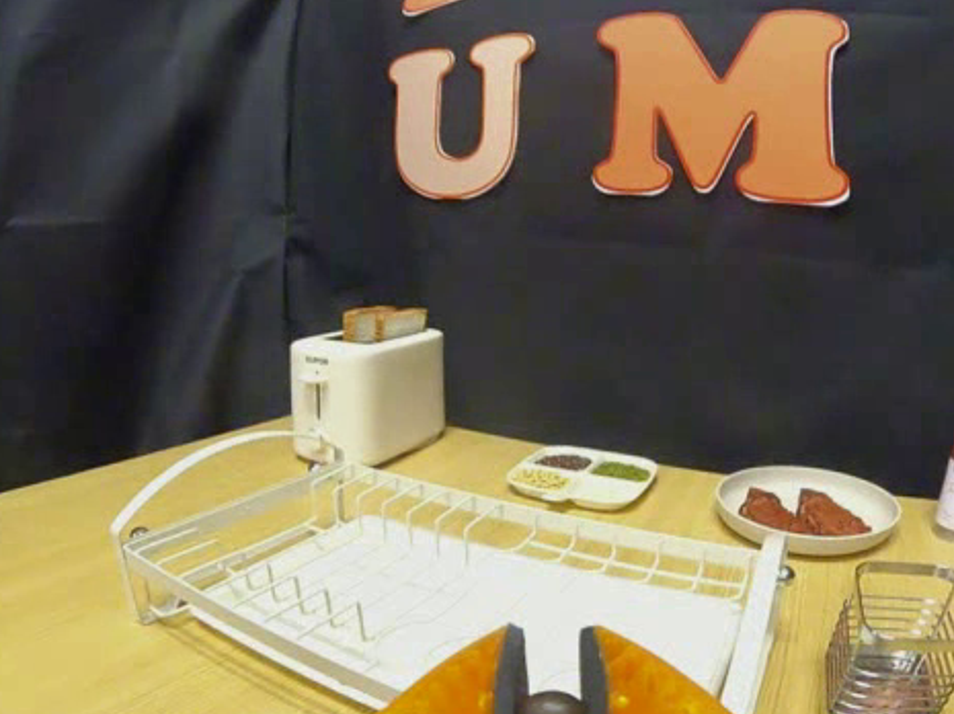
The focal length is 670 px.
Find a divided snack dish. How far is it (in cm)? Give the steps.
Location: (569, 487)
Endpoints: (510, 467), (649, 485)
Span in the image = √((649 - 510)² + (485 - 467)²) = 140 px
True span ≈ 15.8 cm
Distance from the camera = focal length × true span / span in the image = 670 × 15.8 / 140 = 75.6 cm
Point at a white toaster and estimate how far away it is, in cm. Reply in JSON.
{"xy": [368, 388], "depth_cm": 71.0}
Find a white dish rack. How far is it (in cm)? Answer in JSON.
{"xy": [358, 569], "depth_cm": 49.3}
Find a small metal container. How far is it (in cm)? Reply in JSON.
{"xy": [868, 706], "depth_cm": 28.9}
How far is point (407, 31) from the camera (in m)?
1.043
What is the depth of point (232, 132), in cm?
108.6
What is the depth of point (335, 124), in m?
1.133
